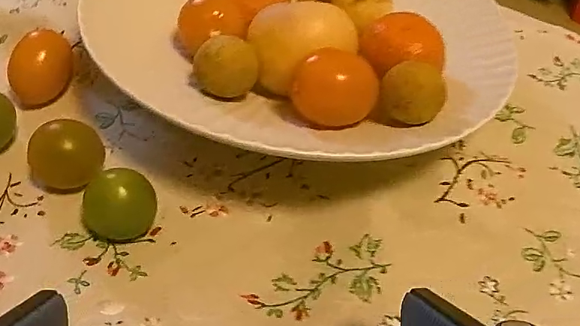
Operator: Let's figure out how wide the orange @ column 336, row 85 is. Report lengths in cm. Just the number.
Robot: 3.3
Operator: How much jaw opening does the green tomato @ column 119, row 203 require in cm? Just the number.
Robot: 2.8
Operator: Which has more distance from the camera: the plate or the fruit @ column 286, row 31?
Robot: plate
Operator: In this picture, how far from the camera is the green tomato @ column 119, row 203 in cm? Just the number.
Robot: 19.8
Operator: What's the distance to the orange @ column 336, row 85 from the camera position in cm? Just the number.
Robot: 20.4
